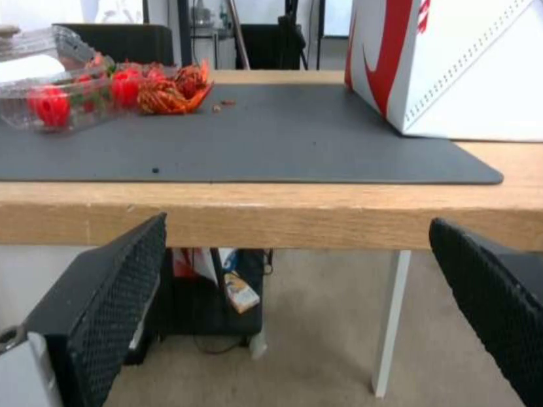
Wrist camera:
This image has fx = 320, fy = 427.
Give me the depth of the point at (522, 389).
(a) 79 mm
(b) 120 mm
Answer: a
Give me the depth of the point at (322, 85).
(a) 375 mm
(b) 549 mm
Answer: b
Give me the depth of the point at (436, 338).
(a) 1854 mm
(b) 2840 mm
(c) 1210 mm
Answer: c
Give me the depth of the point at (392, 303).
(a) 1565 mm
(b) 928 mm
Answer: b
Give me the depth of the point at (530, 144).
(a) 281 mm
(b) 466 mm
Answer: a
